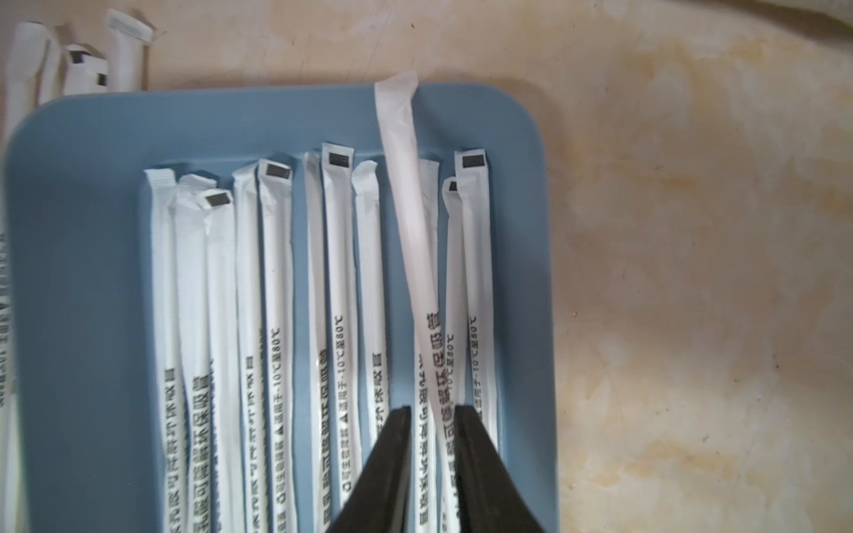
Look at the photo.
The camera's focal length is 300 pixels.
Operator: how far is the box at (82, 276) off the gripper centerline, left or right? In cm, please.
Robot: Left by 14.0 cm.
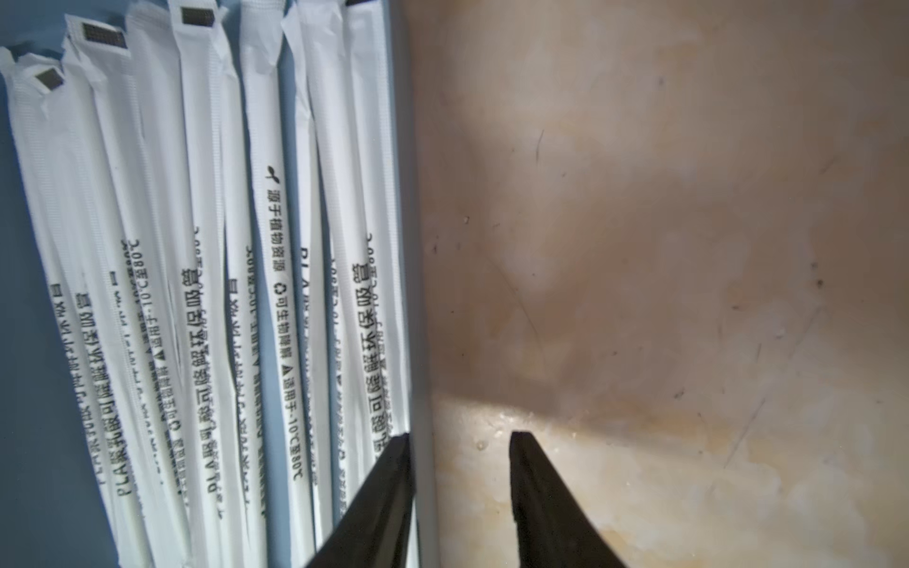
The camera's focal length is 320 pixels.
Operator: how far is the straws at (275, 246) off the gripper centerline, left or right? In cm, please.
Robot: Left by 6.7 cm.
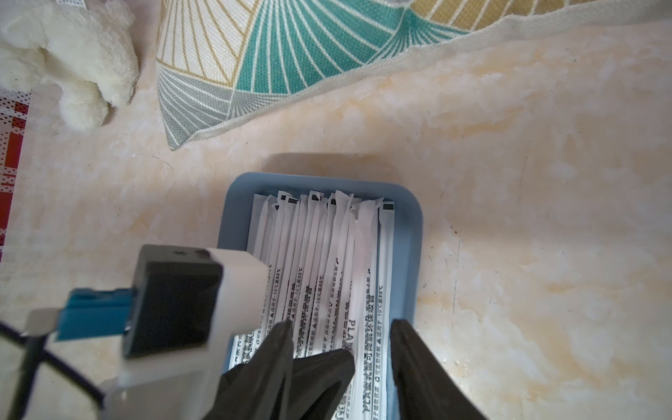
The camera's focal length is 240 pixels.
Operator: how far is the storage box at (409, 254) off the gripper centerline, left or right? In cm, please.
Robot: Right by 6.3 cm.
